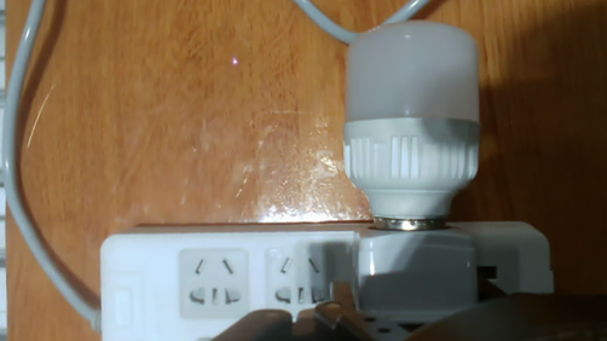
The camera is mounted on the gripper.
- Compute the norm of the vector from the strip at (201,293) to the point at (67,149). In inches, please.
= 4.6
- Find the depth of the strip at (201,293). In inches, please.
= 10.5
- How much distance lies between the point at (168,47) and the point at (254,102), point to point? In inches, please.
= 2.2
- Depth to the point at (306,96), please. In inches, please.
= 11.5
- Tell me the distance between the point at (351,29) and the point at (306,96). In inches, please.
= 1.7
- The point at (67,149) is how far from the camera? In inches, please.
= 12.1
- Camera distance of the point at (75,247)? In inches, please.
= 12.1
